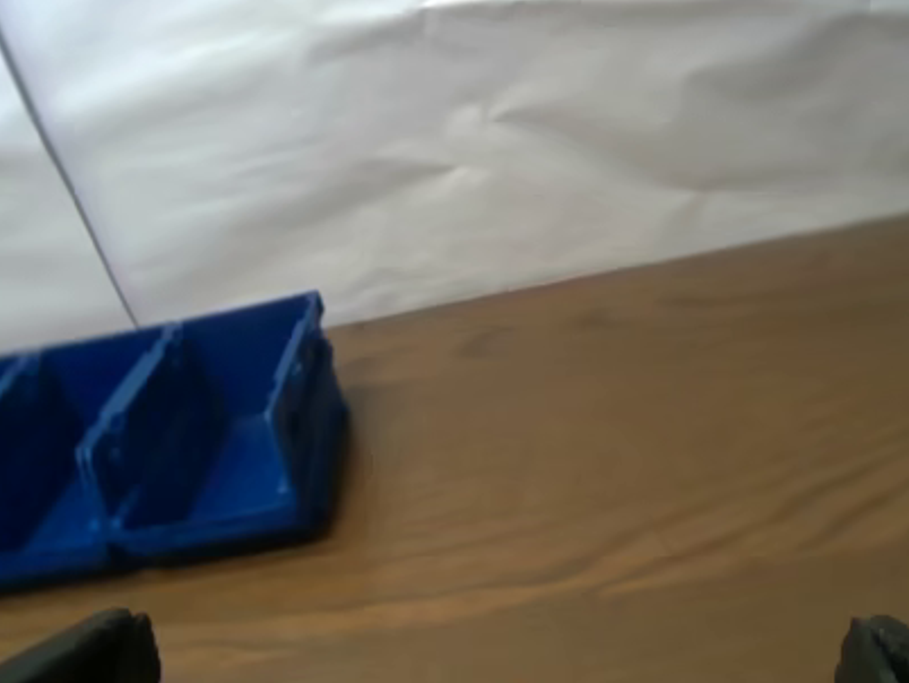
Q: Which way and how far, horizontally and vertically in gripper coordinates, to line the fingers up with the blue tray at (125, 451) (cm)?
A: left 20.2, down 13.5
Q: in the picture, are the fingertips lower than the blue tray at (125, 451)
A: yes
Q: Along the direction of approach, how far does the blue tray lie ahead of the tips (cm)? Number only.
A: 24.5
